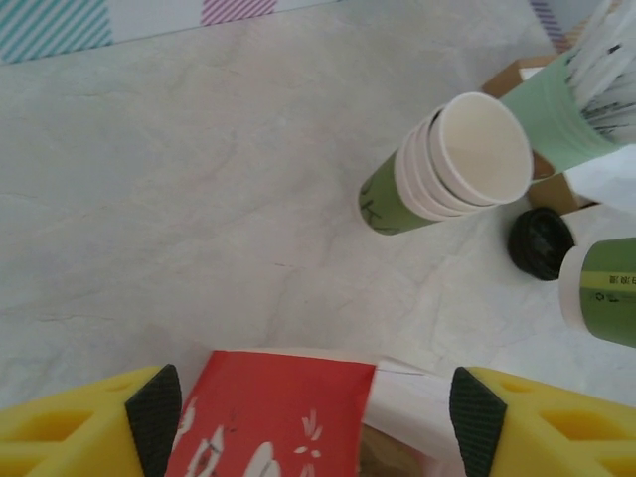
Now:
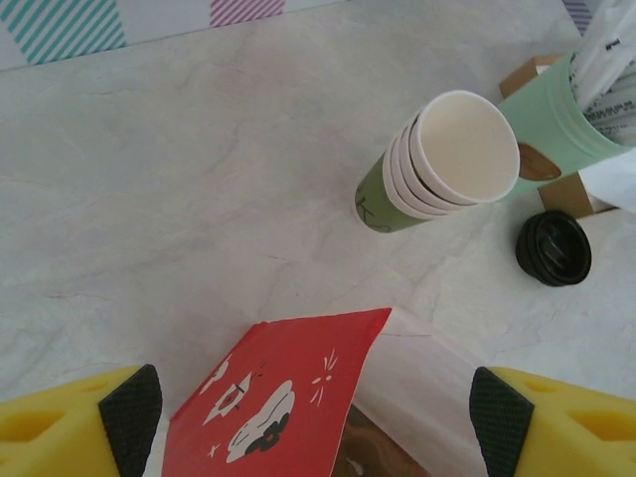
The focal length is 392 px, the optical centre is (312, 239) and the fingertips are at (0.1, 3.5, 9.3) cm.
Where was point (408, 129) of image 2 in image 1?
[425, 131]
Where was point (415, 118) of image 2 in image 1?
[433, 120]
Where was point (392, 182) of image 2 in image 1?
[407, 184]
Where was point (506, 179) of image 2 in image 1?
[521, 179]
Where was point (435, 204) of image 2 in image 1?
[453, 205]
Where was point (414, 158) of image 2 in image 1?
[435, 160]
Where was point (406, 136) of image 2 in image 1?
[424, 138]
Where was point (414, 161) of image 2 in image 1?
[435, 163]
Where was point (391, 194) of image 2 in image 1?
[405, 196]
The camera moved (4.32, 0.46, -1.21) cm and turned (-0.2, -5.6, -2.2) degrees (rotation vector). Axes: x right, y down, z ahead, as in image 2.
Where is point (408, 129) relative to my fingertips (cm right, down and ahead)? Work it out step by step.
In image 1: (425, 131)
Lens distortion: small
Without the rotation = (425, 131) rotated by (0.2, 5.6, 2.2) degrees = (472, 131)
Parallax in x = 472 - 408 = 64 px
Pixels from centre = 472 - 312 = 160 px
Depth = (focal length × move right - pixels from centre × move ahead) / parallax = (392 × 4.32 - 160 × (-1.21)) / 64 = (1693.44 - (-193.6)) / 64 = 1887.04 / 64 = 29.5 cm
Right of the camera = (x - centre x) × depth / focal length = (408 - 312) × 29.5 / 392 = 7.2 cm
Down from the camera = (y - centre y) × depth / focal length = (129 - 239) × 29.5 / 392 = -8.3 cm
Offset = (right, down, depth) - fingertips = (7.2, -8.3, 29.5) - (0.1, 3.5, 9.3) = (7.1, -11.8, 20.2) cm
Between the fingers? no
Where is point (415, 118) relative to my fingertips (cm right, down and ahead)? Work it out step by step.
In image 1: (433, 120)
Lens distortion: small
Without the rotation = (433, 120) rotated by (0.2, 5.6, 2.2) degrees = (481, 120)
Parallax in x = 481 - 415 = 66 px
Pixels from centre = 481 - 312 = 169 px
Depth = (focal length × move right - pixels from centre × move ahead) / parallax = (392 × 4.32 - 169 × (-1.21)) / 66 = (1693.44 - (-204.49)) / 66 = 1897.93 / 66 = 28.8 cm
Right of the camera = (x - centre x) × depth / focal length = (415 - 312) × 28.8 / 392 = 7.6 cm
Down from the camera = (y - centre y) × depth / focal length = (118 - 239) × 28.8 / 392 = -8.9 cm
Offset = (right, down, depth) - fingertips = (7.6, -8.9, 28.8) - (0.1, 3.5, 9.3) = (7.5, -12.4, 19.5) cm
Between the fingers? no
